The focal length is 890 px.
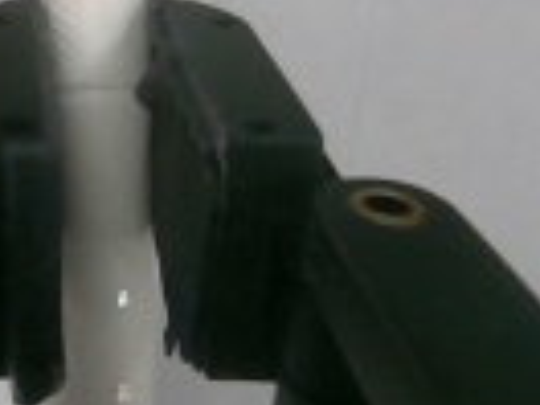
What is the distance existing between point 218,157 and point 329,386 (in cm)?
2.1

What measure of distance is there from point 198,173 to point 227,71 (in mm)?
12

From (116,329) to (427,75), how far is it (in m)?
0.142

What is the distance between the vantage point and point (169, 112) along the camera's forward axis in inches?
3.50

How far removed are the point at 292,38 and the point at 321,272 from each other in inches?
5.94

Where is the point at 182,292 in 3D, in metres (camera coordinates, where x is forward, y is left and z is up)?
(0.086, 0.009, -0.009)

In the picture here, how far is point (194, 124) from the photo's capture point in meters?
0.082

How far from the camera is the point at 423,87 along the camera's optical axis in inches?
8.72

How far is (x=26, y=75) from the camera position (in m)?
0.084

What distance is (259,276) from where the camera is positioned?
0.081 metres

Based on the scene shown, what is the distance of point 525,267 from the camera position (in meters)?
0.210

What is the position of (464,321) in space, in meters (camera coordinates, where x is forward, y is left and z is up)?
(0.065, -0.012, -0.008)

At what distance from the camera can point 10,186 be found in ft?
0.240

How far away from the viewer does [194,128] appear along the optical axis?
0.082 metres

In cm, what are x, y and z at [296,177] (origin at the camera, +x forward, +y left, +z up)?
(7.9, -0.2, 0.2)

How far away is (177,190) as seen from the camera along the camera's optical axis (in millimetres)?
87
